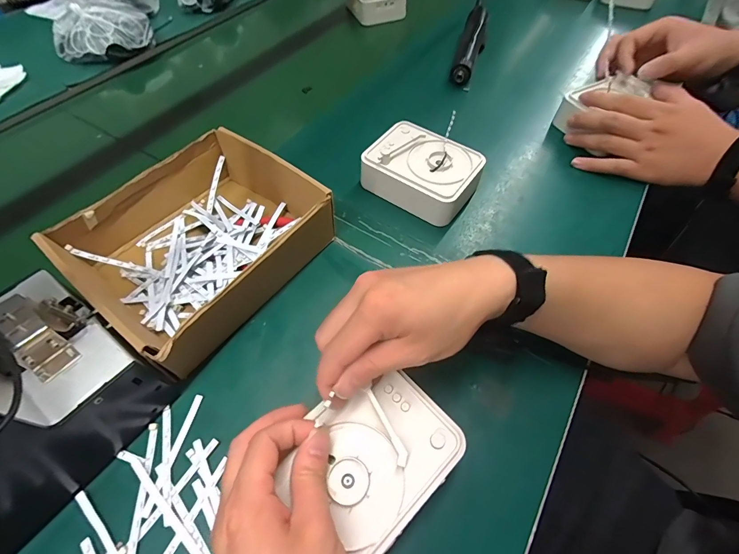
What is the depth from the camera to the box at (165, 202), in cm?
35.9
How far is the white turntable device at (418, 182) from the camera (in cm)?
43.2
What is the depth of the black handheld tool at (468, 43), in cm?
60.8
